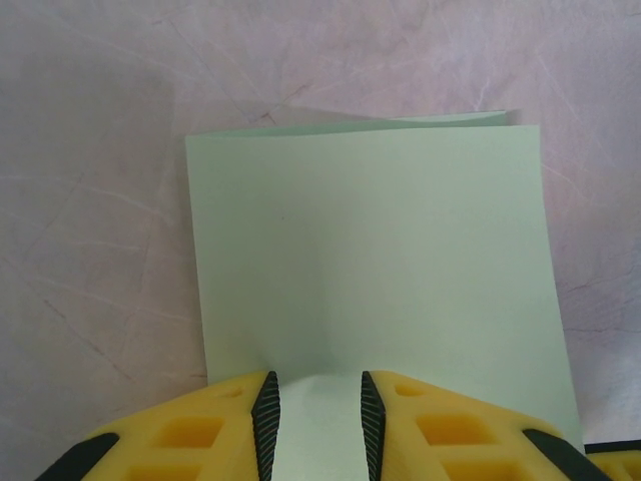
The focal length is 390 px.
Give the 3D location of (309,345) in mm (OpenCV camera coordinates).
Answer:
(-1, 25, 97)

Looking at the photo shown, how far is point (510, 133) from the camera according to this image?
11.4 centimetres

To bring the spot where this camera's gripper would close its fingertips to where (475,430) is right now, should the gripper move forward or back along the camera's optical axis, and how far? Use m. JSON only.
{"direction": "back", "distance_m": 0.026}

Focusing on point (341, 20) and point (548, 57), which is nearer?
point (341, 20)

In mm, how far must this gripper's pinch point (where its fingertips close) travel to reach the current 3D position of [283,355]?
12

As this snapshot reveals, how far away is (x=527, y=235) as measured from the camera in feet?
0.43

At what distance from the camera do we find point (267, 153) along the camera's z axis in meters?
0.08

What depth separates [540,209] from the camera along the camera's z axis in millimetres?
131

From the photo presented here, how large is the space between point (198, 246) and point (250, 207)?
1.3 cm

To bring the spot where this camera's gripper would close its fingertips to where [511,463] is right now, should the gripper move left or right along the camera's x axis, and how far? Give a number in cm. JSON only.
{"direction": "right", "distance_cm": 2.7}

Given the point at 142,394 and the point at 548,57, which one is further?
the point at 548,57

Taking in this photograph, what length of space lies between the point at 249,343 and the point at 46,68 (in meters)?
0.06

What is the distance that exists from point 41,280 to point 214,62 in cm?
4.8

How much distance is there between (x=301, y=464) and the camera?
10.5 cm

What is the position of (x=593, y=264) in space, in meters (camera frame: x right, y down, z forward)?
(0.113, 0.009, 0.157)

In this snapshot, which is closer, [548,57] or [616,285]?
[548,57]

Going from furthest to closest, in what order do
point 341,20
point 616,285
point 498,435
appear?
point 616,285 > point 341,20 > point 498,435

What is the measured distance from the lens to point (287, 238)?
8.8 cm

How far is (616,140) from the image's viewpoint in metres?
0.14

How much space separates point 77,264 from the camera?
0.223ft

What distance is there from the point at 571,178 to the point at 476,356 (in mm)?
70

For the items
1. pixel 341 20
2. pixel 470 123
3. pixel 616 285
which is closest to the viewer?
pixel 341 20

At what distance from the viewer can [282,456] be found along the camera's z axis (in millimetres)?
101

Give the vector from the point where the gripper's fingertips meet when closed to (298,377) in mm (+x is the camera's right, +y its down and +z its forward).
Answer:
(-5, -2, 5)

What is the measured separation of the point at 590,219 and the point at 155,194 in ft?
0.51

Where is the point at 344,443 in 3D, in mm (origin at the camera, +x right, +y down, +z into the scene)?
(8, 57, 111)

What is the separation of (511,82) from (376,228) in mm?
59
